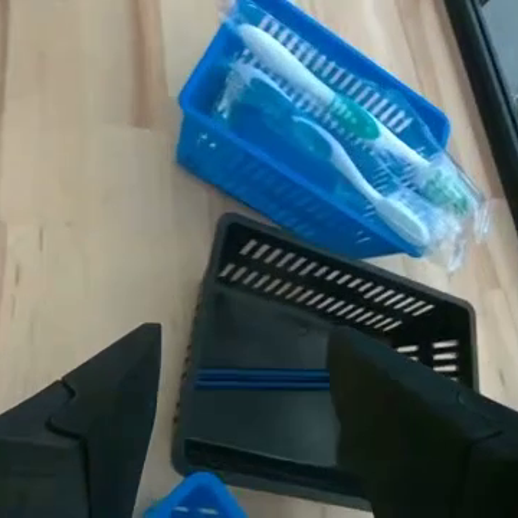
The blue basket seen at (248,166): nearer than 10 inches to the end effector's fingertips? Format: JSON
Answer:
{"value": true}
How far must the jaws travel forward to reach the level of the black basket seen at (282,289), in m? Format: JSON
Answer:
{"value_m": 0.139}
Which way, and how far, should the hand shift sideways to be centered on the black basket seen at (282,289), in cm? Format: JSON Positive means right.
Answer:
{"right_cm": 2.9}
